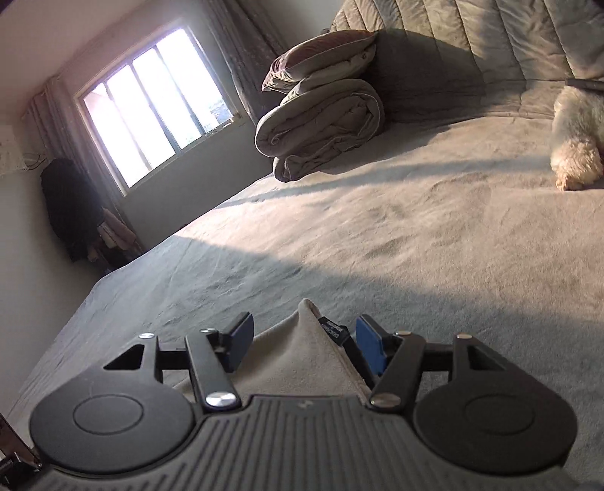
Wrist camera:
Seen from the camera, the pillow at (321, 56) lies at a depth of 33.8 inches.
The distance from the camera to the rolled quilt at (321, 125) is 38.0 inches.
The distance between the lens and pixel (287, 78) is 40.9 inches.
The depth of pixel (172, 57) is 80.9 inches.
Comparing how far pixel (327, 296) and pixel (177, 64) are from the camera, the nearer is pixel (327, 296).
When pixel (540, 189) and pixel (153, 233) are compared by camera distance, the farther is pixel (153, 233).
